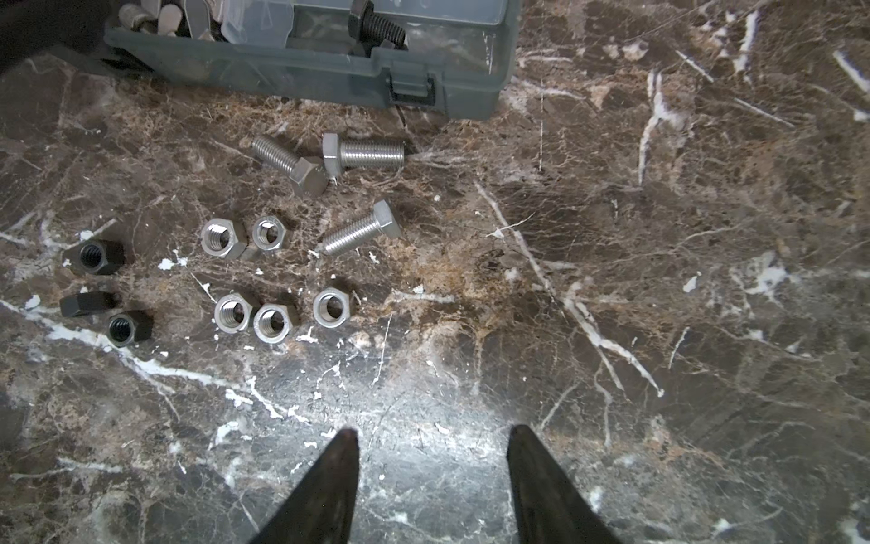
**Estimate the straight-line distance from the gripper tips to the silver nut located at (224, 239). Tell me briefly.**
roughly 7.8 inches

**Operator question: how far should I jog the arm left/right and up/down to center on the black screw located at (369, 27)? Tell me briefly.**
Shift it 1.7 inches to the left and 5.1 inches up.

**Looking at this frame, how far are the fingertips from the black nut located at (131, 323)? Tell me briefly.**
8.9 inches, roughly.

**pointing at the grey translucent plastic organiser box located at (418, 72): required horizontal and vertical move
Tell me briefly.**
Jog 0.4 inches to the left and 4.0 inches up.

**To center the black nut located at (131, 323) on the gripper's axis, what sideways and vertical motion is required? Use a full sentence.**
It's 7.9 inches to the left and 1.2 inches down in the gripper's frame.

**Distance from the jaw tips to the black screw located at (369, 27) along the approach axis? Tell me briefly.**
The black screw located at (369, 27): 6.9 inches.

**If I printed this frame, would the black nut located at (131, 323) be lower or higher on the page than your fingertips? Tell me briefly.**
In the frame, the black nut located at (131, 323) appears higher than the fingertips.

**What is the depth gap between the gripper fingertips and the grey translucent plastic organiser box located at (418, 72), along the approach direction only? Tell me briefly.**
Around 5.0 inches to go.

